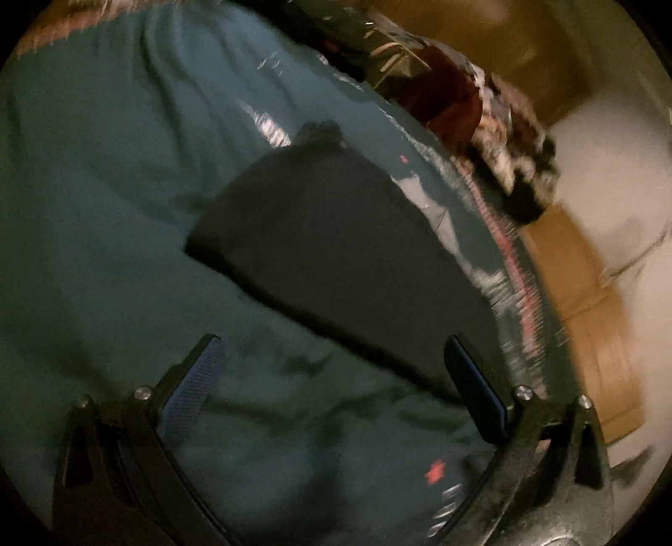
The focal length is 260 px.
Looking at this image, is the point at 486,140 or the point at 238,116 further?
the point at 486,140

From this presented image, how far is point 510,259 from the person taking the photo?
82.7 cm

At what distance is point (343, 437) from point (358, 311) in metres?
0.089

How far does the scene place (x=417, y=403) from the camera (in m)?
0.205

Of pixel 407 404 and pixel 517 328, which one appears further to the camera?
pixel 517 328

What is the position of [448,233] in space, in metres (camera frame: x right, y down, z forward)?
(0.232, -0.068, 0.475)

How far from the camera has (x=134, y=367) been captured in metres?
0.081

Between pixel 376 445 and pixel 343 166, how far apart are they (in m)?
0.265

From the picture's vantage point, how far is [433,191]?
1.841 feet

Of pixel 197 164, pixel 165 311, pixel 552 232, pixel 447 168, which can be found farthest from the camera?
pixel 552 232

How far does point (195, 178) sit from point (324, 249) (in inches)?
4.05

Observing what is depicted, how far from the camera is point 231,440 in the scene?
0.097 metres

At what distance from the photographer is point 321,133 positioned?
267 mm

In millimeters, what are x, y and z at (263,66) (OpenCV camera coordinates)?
(-102, -300, 291)

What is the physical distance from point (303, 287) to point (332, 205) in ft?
0.291

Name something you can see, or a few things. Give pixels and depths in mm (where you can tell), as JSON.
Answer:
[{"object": "big dark cloth", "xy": [336, 252], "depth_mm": 193}, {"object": "pale wall", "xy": [609, 168]}]

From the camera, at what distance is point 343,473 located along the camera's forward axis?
0.413 feet

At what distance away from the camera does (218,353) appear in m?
0.099
